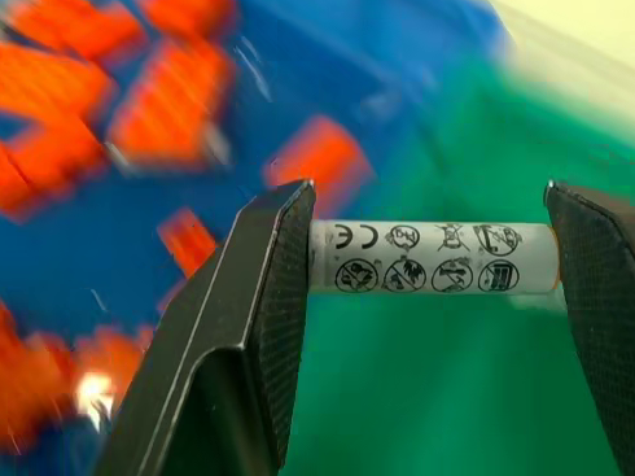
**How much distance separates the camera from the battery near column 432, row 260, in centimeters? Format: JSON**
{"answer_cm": 9.4}

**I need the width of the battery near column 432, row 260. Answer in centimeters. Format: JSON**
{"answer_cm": 1.3}

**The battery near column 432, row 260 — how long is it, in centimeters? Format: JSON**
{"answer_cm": 4.6}

